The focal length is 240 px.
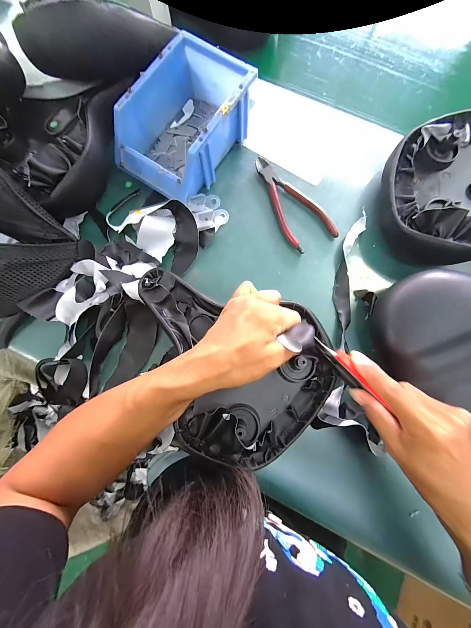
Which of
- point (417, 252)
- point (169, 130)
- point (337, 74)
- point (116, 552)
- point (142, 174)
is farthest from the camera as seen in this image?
point (337, 74)

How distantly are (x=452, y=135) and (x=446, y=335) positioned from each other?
23.9 cm

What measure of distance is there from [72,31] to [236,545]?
529 millimetres

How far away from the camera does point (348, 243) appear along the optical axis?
335mm

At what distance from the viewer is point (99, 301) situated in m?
0.305

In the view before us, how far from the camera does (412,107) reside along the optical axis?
1.270 feet

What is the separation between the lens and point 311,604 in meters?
0.146

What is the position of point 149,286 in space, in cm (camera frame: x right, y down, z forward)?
(-10.2, -3.3, 28.8)

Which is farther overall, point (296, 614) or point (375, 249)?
point (375, 249)

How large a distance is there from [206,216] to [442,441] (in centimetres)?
33.7

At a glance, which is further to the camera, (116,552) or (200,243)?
(200,243)

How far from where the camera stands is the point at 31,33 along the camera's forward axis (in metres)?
0.278

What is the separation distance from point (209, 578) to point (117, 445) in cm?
12.4

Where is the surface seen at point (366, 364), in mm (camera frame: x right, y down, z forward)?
(120, 46, 223)

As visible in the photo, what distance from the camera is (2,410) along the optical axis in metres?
0.633

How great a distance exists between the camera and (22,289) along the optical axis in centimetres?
29.5

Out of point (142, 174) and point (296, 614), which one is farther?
point (142, 174)

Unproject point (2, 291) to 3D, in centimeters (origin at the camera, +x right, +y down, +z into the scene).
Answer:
(-27.9, -2.7, 29.2)

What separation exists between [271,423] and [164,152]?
0.396m

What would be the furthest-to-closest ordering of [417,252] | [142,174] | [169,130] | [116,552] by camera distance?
[169,130] > [142,174] > [417,252] > [116,552]

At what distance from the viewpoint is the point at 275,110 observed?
39.7 cm

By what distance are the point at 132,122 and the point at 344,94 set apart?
0.340m

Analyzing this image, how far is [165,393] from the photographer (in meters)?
0.196
